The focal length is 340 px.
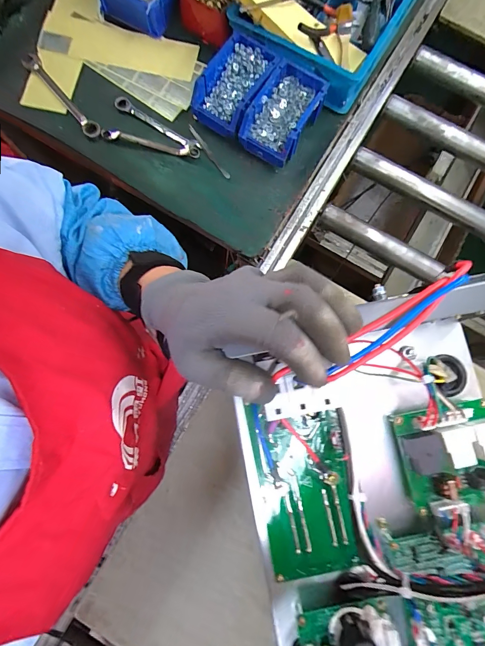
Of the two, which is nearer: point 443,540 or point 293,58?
point 443,540

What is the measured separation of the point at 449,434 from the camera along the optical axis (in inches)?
11.91

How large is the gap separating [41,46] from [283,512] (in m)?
0.905

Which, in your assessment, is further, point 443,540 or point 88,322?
point 443,540

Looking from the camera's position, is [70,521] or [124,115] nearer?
[70,521]

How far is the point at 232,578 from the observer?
1.827 ft

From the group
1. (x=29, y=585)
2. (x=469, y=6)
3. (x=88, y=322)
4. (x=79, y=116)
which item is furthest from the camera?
(x=469, y=6)

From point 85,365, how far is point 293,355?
0.152 m

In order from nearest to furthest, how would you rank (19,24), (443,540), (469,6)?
1. (443,540)
2. (469,6)
3. (19,24)

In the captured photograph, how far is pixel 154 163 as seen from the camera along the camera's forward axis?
2.102 feet

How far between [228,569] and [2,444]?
0.511 meters

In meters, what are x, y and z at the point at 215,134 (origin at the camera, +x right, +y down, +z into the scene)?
(-0.051, -0.356, 0.639)

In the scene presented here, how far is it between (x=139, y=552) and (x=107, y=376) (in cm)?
44.3

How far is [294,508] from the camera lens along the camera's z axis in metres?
0.328

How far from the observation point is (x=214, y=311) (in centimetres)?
21.9

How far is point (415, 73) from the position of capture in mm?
774

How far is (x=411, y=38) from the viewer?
71.7cm

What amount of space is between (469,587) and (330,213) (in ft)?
1.964

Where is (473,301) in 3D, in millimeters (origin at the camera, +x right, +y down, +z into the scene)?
(159, -15, 233)

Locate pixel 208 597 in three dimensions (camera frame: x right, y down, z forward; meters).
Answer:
(-0.056, 0.449, 0.556)

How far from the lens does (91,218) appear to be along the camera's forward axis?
0.322 metres

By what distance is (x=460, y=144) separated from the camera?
717 mm

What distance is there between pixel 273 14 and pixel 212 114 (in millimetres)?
191
